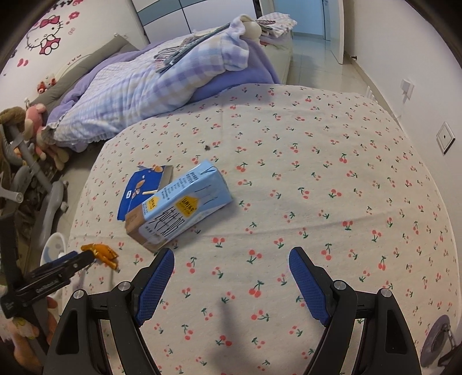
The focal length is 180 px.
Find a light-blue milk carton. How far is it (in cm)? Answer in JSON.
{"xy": [179, 206], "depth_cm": 17.9}
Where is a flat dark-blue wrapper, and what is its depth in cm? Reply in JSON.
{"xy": [141, 189], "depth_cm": 23.8}
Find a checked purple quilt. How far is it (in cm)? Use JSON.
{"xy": [162, 84], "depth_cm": 29.8}
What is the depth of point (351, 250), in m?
0.163
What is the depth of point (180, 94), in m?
0.319
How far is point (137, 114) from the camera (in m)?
0.408
